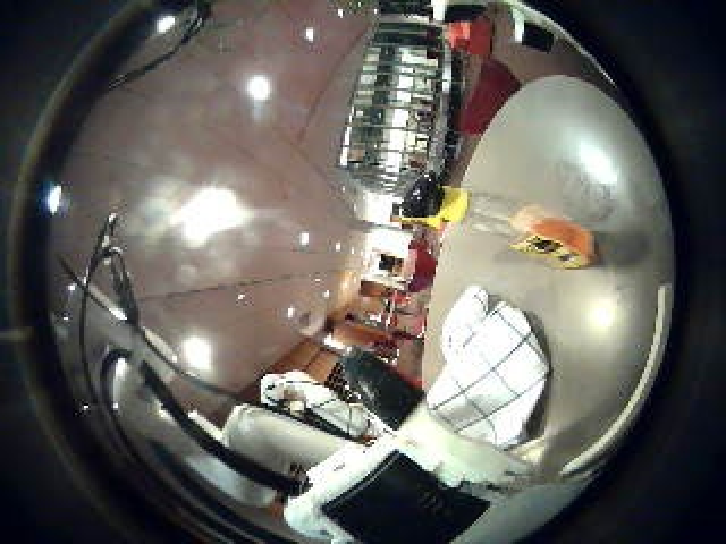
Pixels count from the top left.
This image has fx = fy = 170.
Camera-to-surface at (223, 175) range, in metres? 1.52
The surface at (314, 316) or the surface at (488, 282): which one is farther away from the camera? surface at (314, 316)
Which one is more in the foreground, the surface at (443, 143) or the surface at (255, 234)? surface at (255, 234)
